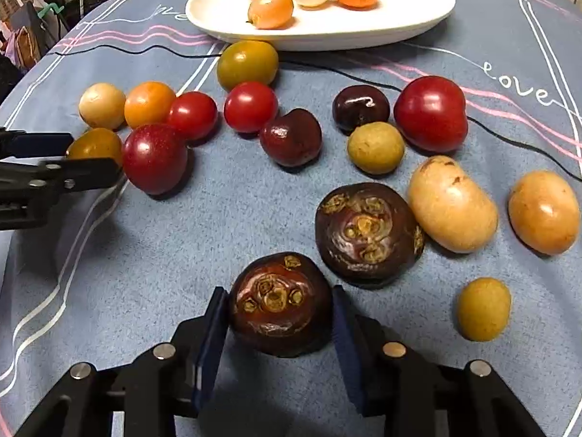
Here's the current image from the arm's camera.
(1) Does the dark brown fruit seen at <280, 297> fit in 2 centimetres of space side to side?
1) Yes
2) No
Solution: 2) No
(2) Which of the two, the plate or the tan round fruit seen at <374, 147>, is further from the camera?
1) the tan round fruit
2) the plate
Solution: 2) the plate
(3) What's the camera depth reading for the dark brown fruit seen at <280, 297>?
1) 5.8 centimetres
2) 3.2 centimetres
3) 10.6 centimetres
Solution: 3) 10.6 centimetres
